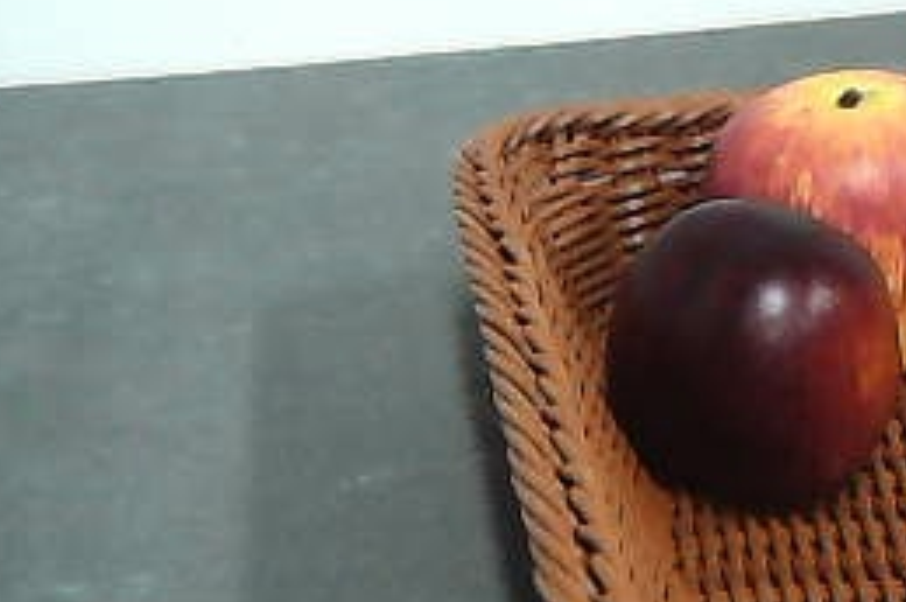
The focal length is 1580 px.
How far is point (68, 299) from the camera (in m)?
0.51
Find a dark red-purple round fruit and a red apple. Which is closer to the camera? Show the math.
Dark red-purple round fruit: pixel (750, 330), depth ≈ 32.8 cm
Red apple: pixel (869, 148), depth ≈ 36.5 cm
Compare the depths: 32.8 < 36.5
Closer: dark red-purple round fruit
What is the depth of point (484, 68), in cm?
68.4
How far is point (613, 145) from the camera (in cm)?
43.5
